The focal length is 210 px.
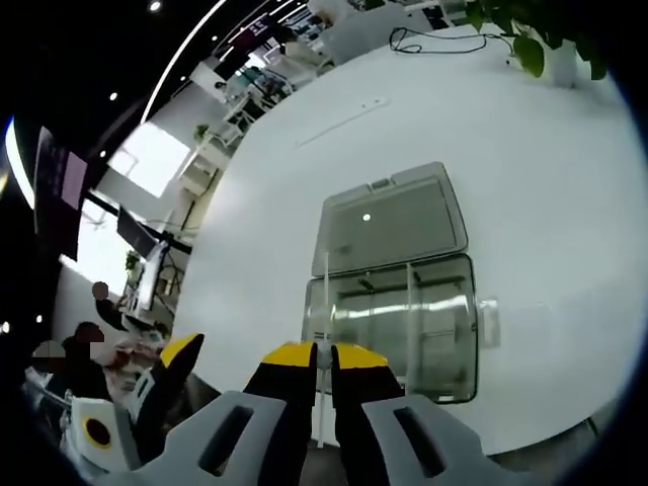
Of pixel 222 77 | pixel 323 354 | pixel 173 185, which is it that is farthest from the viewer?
pixel 173 185

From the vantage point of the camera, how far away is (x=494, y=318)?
0.14m

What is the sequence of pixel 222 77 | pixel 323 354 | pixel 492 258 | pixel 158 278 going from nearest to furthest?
pixel 323 354 < pixel 492 258 < pixel 158 278 < pixel 222 77

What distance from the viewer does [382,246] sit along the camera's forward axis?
0.21 meters

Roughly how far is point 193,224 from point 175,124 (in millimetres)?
2912

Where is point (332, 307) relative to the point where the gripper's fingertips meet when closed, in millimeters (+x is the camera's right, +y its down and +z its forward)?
(5, 8, 118)

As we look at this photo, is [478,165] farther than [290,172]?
No

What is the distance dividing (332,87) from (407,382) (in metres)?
0.81

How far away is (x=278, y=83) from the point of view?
302.1 cm

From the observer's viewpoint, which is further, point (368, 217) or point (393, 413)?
point (368, 217)

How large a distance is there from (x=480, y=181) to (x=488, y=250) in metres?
0.09

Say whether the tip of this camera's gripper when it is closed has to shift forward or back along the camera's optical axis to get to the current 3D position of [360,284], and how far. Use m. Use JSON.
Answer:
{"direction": "forward", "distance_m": 0.087}

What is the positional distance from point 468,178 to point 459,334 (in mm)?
176

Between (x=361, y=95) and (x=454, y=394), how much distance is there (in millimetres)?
602

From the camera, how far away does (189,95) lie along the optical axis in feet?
12.71

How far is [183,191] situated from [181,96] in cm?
289.4

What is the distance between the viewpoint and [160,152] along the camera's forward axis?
3522 millimetres

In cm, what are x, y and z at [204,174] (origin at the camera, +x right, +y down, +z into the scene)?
(-262.0, -158.4, 393.0)

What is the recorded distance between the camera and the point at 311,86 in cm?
74.0

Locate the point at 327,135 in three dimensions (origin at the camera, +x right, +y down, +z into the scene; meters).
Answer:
(0.006, -0.252, 0.434)

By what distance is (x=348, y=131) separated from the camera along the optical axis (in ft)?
1.29

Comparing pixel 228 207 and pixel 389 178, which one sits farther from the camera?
pixel 228 207

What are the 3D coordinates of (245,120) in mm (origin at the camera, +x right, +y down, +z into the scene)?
(-1320, -2110, 2945)

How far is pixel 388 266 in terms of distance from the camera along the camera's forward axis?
0.603 feet

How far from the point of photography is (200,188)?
12.877 feet

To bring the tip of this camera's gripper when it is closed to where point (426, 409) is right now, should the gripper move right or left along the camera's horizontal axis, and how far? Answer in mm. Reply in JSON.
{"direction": "right", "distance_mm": 29}

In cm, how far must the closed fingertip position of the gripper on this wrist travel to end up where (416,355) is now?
10.0
